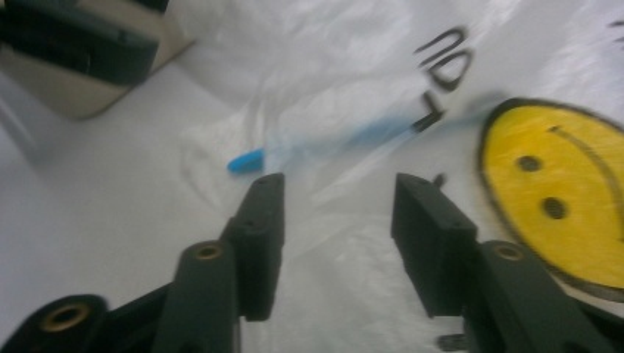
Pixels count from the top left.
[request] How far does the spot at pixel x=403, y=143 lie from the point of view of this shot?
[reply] 201 mm
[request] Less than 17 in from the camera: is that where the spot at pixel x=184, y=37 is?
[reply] yes
